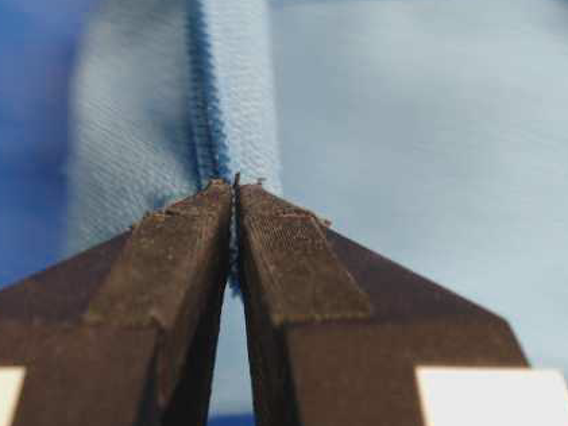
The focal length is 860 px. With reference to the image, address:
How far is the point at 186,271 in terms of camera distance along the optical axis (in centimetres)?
11.1

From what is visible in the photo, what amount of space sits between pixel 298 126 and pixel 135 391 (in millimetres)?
174

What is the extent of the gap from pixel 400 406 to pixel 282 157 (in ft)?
0.562

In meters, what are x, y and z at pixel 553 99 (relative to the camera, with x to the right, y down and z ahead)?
(0.076, -0.032, 0.248)

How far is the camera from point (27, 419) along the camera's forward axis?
74 mm

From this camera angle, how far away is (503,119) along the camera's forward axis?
0.808 feet

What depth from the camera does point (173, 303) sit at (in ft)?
0.327

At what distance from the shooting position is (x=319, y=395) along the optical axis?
0.084m

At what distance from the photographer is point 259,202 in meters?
0.150

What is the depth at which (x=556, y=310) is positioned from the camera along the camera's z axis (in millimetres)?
226

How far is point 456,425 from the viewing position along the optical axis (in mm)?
75

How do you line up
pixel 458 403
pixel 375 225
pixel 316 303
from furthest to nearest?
pixel 375 225 → pixel 316 303 → pixel 458 403

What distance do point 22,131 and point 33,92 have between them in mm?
15

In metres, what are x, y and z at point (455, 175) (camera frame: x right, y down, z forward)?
(0.047, -0.010, 0.241)

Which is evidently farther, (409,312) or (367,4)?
(367,4)

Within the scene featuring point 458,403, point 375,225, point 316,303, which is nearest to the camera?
point 458,403

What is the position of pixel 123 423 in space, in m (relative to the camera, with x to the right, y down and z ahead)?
(-0.014, 0.019, 0.076)

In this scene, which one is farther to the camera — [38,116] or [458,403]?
[38,116]

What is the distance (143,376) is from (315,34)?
0.192 metres

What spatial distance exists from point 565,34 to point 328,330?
19.0 cm

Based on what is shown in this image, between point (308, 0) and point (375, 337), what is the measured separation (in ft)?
0.625

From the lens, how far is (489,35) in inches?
10.09

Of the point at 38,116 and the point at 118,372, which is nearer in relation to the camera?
the point at 118,372
